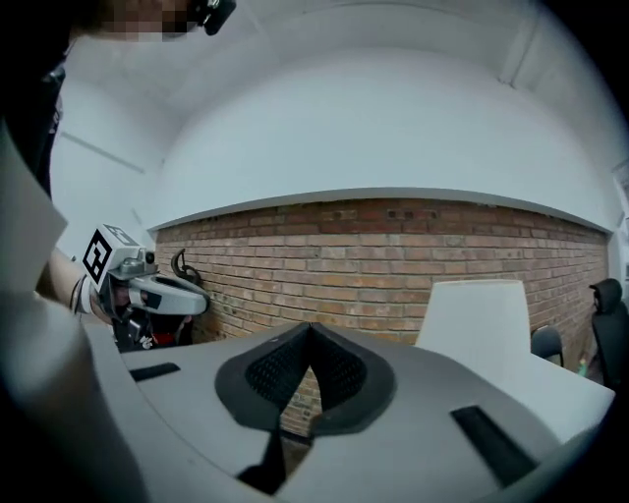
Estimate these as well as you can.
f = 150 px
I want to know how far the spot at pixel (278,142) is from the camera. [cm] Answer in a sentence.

From the lens, the spot at pixel (278,142) is about 68.1 centimeters away.

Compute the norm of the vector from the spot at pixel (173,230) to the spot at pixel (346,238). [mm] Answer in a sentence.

The estimated distance from the spot at pixel (346,238) to the spot at pixel (173,230) is 1644 millimeters.

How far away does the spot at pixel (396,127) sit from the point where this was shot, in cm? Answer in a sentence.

Along the camera's viewing axis, the spot at pixel (396,127) is 50.9 centimeters out.

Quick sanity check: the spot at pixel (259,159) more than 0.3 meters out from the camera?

Yes.

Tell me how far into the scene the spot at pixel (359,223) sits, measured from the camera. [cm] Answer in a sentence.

The distance between the lens and the spot at pixel (359,223) is 64.8 centimeters.

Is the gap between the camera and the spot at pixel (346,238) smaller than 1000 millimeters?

Yes.

